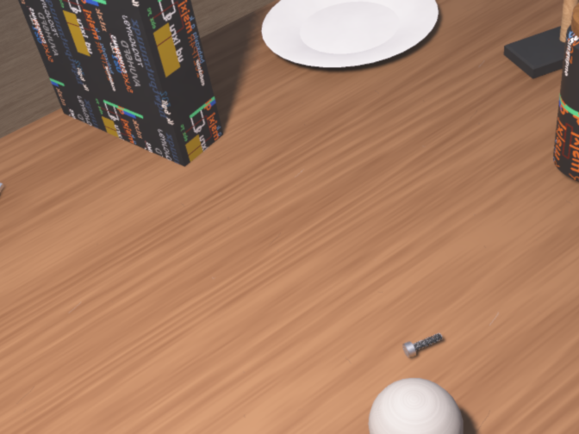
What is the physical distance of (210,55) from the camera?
94.1 centimetres

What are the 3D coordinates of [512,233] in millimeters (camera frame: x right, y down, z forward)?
(183, 14, 668)

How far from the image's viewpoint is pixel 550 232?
2.174 feet

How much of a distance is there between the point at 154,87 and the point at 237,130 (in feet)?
0.39

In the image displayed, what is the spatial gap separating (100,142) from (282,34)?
248mm

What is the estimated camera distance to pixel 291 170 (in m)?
0.77

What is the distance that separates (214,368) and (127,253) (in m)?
0.16

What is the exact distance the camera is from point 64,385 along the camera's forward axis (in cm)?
61.5

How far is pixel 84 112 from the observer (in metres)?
0.86

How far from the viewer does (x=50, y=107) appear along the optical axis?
2.22 meters

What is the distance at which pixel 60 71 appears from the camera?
2.740 feet

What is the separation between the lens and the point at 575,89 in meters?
0.64

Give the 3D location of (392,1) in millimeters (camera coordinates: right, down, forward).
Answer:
(122, -256, 956)

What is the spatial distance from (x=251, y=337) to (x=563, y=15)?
1.523 ft

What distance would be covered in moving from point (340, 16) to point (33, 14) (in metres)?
0.36

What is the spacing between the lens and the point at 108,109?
2.687 ft

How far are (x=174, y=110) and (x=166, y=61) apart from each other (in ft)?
0.17

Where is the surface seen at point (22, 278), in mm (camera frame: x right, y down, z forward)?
(-239, 55, 709)
